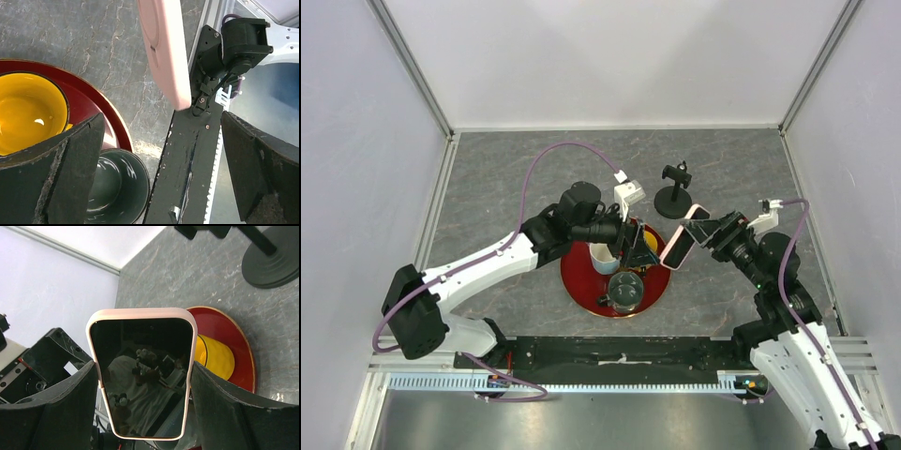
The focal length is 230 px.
Q: whats the distance gripper tips -> the black base rail near x=188, y=169
Reply in plain English.
A: The gap is 11 inches.
Q: How far left or right should I steer the arm to line up with the yellow bowl near x=19, y=112? Reply in plain English.
A: Should be 7 inches left.
Q: How far does the dark green cup near x=113, y=187 sit to either side of the jaws? Reply in plain English.
A: About 3 inches left, I think.
Q: Give me the range from the camera to the dark green cup near x=113, y=187. Reply in plain English.
A: 13 inches, roughly.
Q: How far does the hand have to reach forward to get level with the yellow bowl near x=19, y=112? Reply in plain English.
A: 3 inches along the approach axis.
